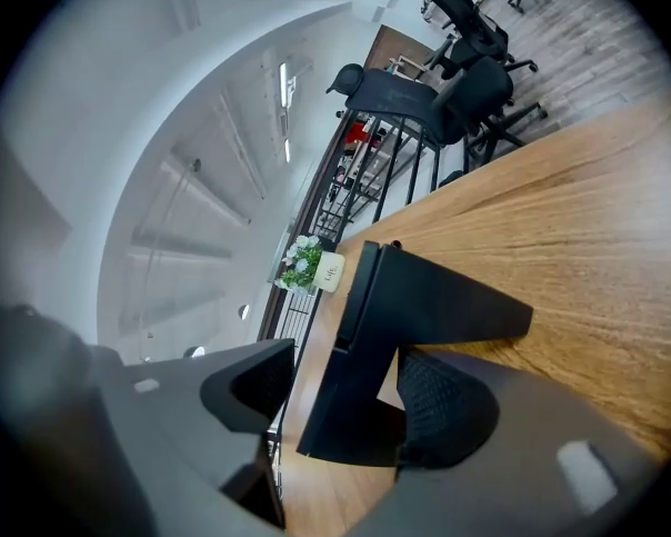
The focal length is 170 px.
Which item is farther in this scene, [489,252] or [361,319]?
[489,252]

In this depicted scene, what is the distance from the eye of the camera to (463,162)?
0.959m

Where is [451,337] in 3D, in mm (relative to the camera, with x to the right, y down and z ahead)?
(57, 35, 69)

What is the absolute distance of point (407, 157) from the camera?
1.828 meters

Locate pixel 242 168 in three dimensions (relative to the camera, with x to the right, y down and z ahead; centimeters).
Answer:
(-253.3, -265.9, 382.6)

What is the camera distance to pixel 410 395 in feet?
0.212

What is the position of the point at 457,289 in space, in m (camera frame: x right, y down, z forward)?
(0.057, 0.010, 0.068)

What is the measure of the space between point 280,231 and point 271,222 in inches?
17.39

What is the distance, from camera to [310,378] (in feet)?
1.533

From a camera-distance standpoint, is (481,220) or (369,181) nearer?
(481,220)

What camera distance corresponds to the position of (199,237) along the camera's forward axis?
3465 mm

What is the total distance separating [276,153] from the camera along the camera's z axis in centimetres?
481.4

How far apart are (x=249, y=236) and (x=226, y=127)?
3.515m

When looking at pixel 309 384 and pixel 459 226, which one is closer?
pixel 459 226

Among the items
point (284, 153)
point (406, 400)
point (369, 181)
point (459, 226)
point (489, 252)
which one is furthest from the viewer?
point (284, 153)

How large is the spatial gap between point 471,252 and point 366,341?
4.80 inches

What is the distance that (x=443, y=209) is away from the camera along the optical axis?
0.166m

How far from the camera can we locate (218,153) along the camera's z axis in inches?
106.95

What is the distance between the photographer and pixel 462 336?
0.069 meters

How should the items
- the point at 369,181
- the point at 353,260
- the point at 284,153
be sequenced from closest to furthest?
1. the point at 353,260
2. the point at 369,181
3. the point at 284,153

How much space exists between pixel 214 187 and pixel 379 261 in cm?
458.3

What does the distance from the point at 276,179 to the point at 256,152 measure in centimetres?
153.0

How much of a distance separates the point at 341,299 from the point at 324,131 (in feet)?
18.377
